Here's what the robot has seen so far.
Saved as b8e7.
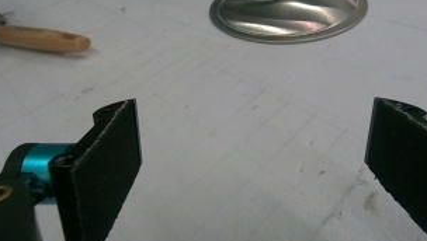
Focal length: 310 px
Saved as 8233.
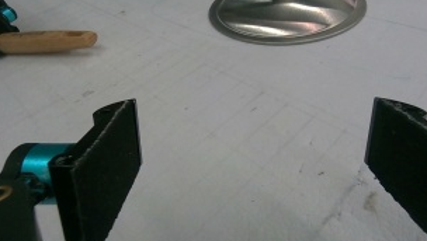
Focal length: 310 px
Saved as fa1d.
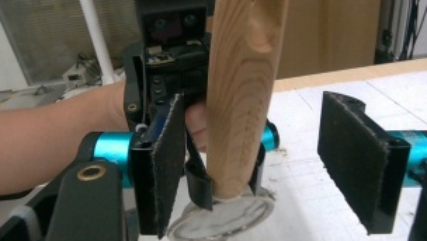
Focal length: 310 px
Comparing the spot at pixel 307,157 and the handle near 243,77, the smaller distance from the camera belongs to the handle near 243,77.
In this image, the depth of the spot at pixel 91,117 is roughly 31 centimeters.
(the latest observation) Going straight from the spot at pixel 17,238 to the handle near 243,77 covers 7 centimeters.
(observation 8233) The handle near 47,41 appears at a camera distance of 27 centimeters.
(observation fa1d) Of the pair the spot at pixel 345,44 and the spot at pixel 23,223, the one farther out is the spot at pixel 345,44.
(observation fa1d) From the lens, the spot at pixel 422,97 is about 47 centimeters away.
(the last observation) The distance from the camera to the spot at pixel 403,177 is 7 centimeters.
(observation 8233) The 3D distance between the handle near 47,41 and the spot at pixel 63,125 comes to 11 centimeters.
